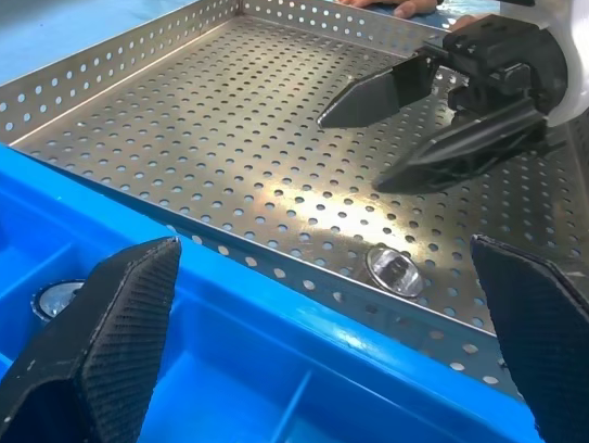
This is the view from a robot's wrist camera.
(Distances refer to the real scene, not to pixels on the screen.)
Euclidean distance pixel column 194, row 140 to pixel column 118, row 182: 2.8 in.
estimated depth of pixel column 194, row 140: 13.0 in.
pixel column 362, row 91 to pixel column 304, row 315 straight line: 5.8 in.
